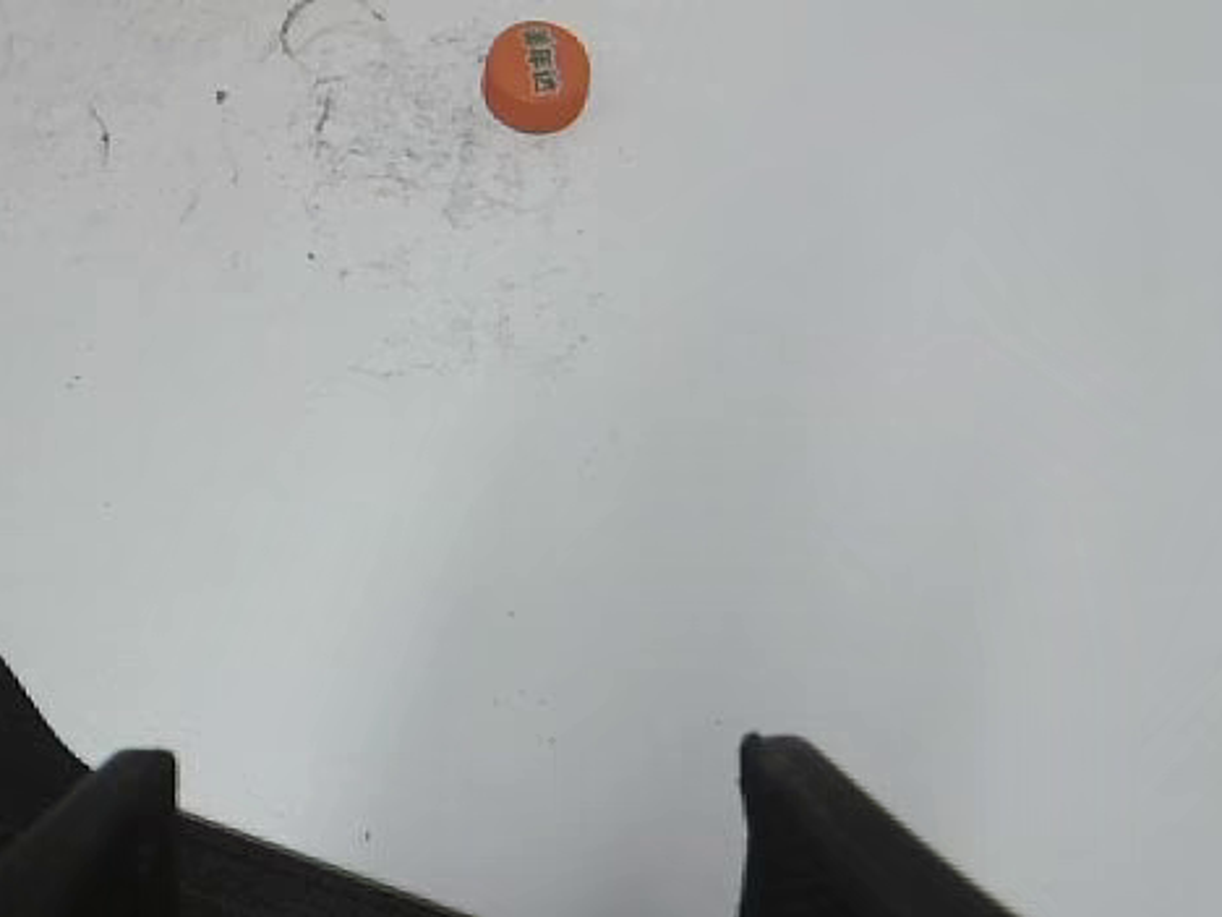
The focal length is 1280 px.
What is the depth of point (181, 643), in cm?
30.6
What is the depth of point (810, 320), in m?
0.349
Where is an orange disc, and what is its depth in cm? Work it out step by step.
Location: (539, 64)
Edge pixels: (484, 77), (588, 77)
Apparent size = 588 - 484 = 104 px
Actual size ≈ 2.9 cm
Depth = focal length × actual size / apparent size = 1280 × 2.9 / 104 = 35.7 cm
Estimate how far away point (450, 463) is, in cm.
32.7
